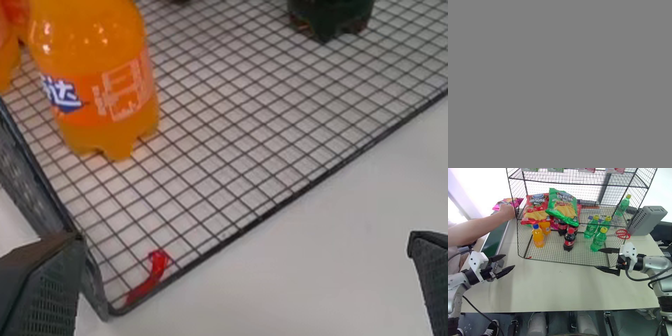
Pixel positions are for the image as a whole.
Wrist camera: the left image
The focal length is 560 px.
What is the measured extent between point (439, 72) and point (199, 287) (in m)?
0.215

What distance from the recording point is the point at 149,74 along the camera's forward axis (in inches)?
12.04

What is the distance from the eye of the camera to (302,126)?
1.087 feet

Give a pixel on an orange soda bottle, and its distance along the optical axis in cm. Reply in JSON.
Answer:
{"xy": [83, 24], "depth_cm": 26.6}

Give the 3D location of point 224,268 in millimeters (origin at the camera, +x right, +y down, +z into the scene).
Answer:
(0, 48, 262)

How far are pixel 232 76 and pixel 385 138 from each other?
11.1 centimetres

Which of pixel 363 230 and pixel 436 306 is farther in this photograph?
pixel 363 230

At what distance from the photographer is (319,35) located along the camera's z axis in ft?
1.266

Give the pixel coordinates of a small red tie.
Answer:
(154, 273)

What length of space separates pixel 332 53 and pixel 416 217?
0.494ft

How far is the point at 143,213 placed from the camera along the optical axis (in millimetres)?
291

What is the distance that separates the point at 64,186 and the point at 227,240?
0.105 m

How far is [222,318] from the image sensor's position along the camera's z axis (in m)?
0.242

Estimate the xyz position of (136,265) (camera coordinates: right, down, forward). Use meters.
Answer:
(-0.043, 0.048, 0.267)

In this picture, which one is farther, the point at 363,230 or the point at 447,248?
the point at 363,230

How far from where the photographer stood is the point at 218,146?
12.83 inches

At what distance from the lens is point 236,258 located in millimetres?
265

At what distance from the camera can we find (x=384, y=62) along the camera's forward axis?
372 mm

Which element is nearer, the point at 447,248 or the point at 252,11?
the point at 447,248
